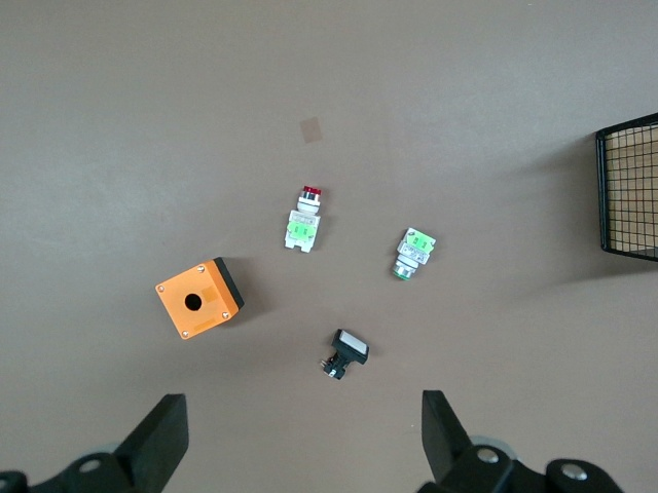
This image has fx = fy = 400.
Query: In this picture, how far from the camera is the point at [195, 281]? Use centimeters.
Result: 48.8 cm
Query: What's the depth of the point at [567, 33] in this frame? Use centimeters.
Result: 49.0 cm
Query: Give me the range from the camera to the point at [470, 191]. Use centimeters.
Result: 52.1 cm
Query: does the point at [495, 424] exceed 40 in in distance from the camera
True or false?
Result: False
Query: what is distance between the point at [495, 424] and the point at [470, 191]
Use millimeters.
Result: 331 mm
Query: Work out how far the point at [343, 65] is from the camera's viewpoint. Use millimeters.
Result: 507 mm
